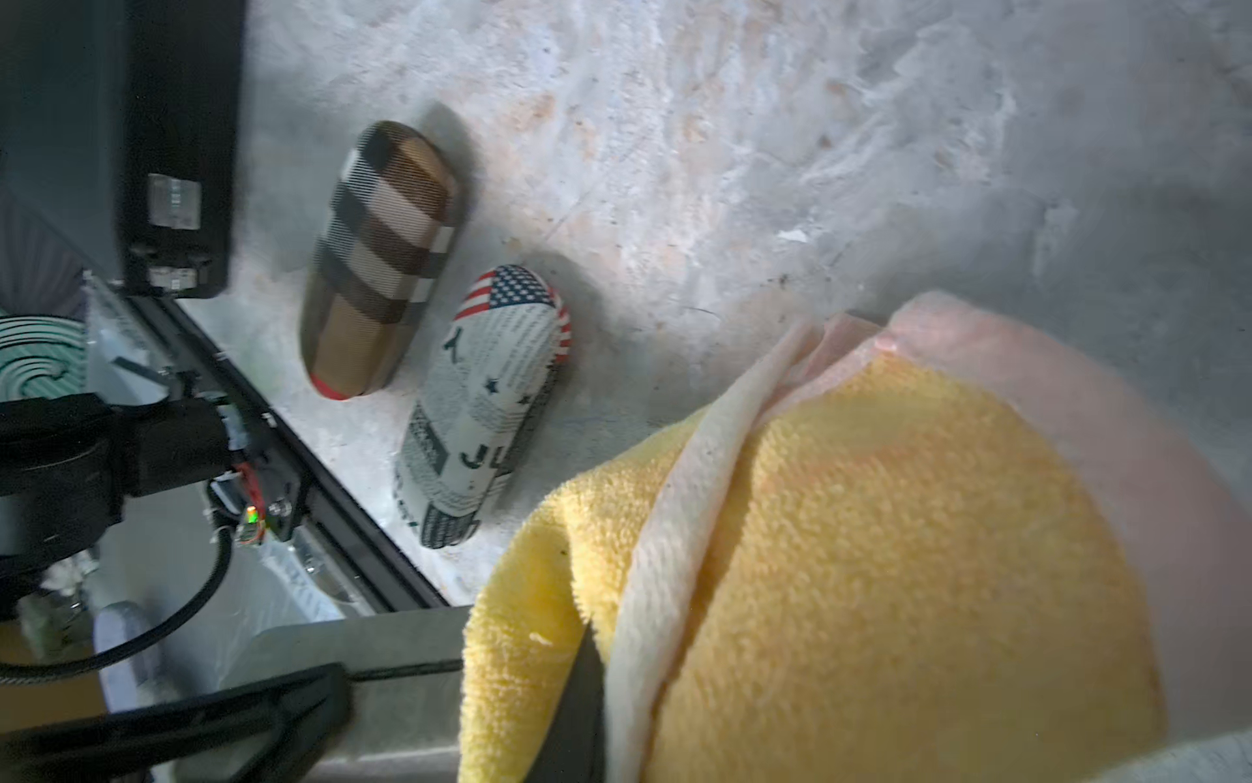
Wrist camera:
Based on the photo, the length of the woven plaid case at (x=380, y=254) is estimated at 0.15 m.
